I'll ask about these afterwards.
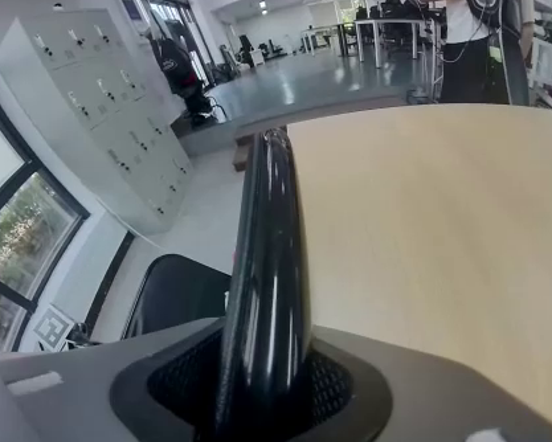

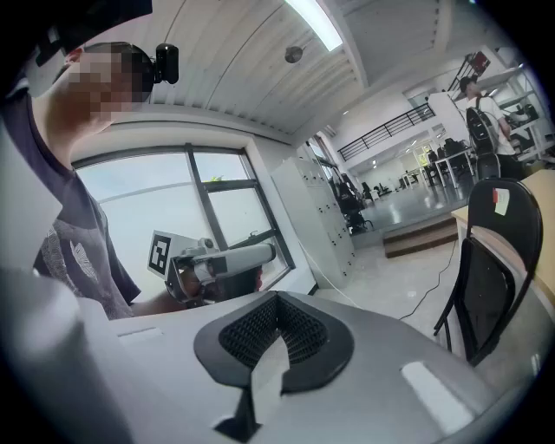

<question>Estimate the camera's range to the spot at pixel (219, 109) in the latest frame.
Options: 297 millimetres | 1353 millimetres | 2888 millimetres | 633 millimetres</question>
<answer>1353 millimetres</answer>
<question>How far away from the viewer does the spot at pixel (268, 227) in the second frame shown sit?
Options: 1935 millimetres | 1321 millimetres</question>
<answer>1935 millimetres</answer>
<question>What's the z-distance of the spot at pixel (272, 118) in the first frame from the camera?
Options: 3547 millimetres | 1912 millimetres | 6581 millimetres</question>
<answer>1912 millimetres</answer>
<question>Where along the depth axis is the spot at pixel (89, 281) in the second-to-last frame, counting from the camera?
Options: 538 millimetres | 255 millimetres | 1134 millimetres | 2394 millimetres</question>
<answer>1134 millimetres</answer>
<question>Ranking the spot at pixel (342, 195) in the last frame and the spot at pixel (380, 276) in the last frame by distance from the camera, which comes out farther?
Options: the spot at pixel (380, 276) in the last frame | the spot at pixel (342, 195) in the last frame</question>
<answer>the spot at pixel (342, 195) in the last frame</answer>
